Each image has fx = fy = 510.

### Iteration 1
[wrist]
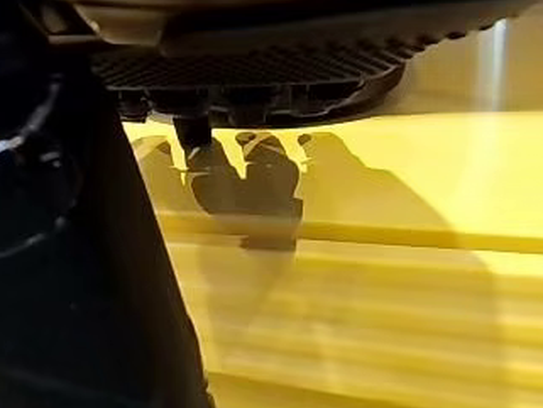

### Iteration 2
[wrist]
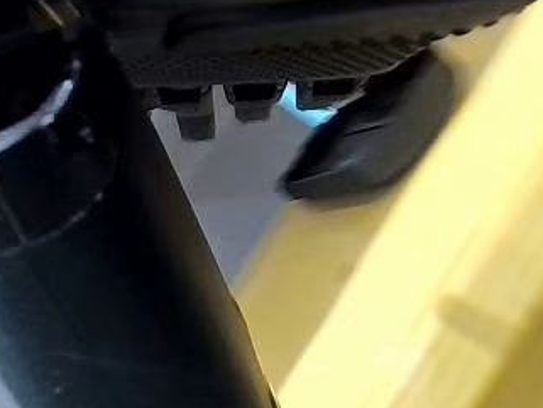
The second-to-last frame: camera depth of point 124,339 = 7cm.
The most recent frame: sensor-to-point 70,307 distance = 6cm.
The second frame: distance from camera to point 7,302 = 6cm.
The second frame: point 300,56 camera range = 7cm.
